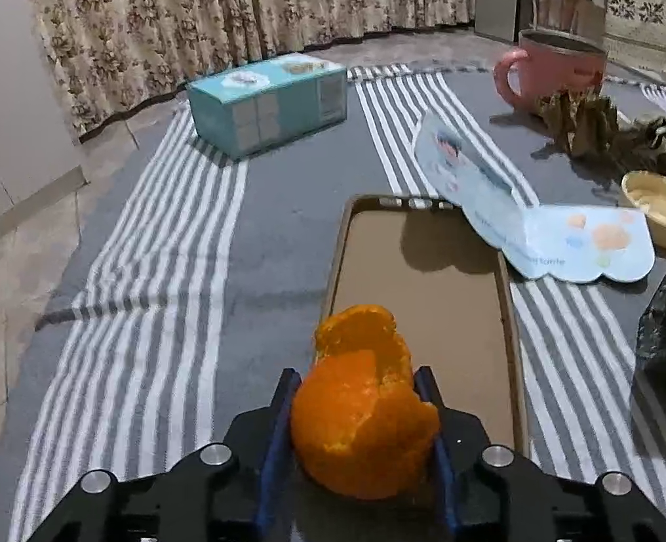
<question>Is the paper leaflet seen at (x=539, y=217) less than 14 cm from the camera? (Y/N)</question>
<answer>N</answer>
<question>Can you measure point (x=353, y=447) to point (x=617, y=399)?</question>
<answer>11.4 cm</answer>
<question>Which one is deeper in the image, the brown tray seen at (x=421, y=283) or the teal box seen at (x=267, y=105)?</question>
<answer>the teal box</answer>
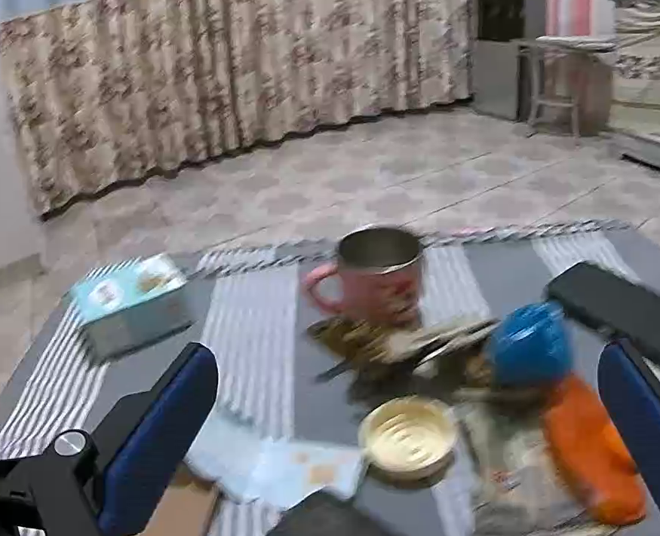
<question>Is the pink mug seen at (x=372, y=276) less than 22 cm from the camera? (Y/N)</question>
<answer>N</answer>
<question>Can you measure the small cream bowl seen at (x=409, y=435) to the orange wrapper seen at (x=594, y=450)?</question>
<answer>12.4 cm</answer>
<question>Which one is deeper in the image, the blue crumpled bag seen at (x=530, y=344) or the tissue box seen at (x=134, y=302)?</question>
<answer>the tissue box</answer>
